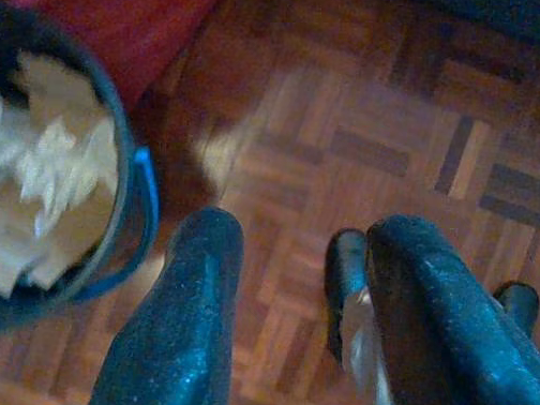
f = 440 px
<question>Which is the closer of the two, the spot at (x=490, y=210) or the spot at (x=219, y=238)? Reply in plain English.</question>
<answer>The spot at (x=219, y=238) is the nearer one.</answer>
